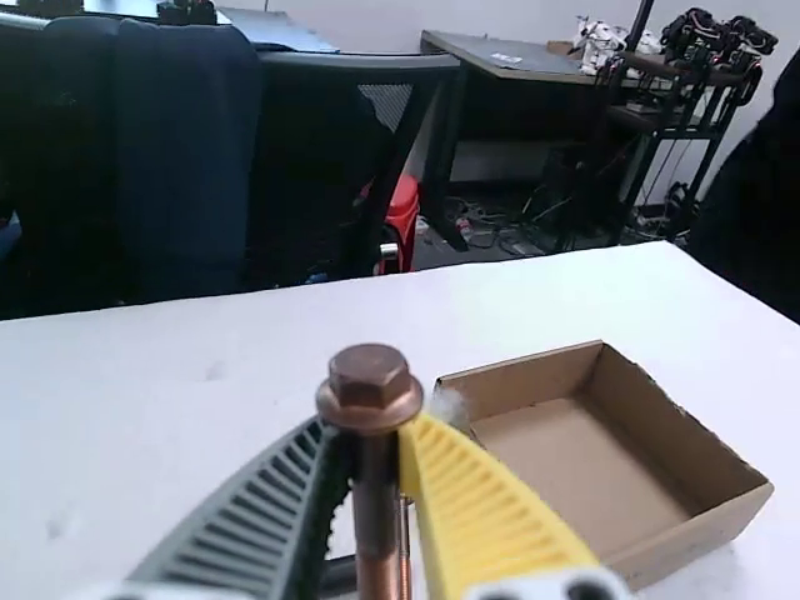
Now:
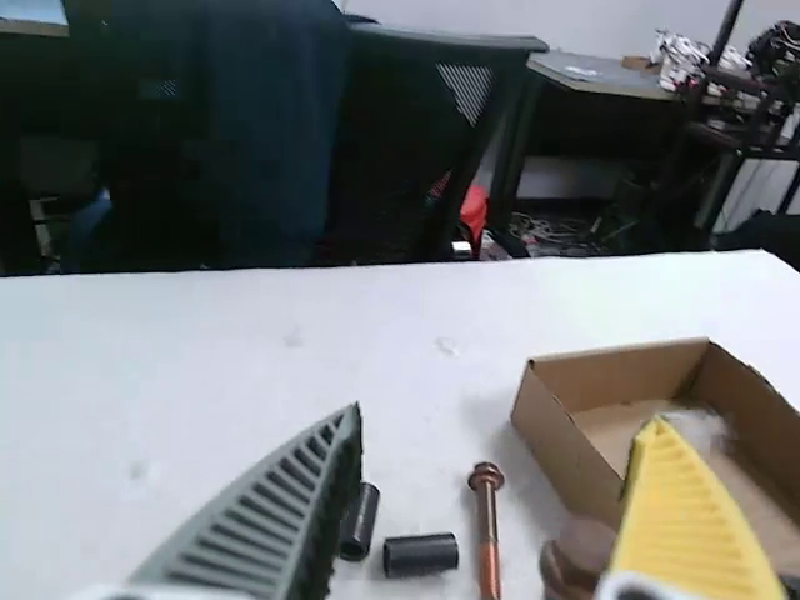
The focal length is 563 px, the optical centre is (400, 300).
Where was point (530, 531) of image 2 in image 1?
hidden
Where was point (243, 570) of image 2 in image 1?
on the gripper
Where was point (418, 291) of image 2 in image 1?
[340, 308]
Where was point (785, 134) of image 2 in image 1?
[697, 114]
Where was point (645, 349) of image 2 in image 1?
[542, 358]
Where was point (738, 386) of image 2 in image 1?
[626, 384]
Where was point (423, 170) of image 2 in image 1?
[345, 179]
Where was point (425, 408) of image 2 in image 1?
hidden
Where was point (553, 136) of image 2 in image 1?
[482, 122]
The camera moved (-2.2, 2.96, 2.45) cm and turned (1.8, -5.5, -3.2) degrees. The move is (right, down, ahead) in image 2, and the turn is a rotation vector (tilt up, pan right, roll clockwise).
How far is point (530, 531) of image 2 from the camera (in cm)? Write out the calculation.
In image 1: hidden, so can't triangulate
Estimated depth ≈ 30.0 cm
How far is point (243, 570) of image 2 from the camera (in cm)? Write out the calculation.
In image 1: it moves with the camera, so can't triangulate
Estimated depth ≈ 7.9 cm
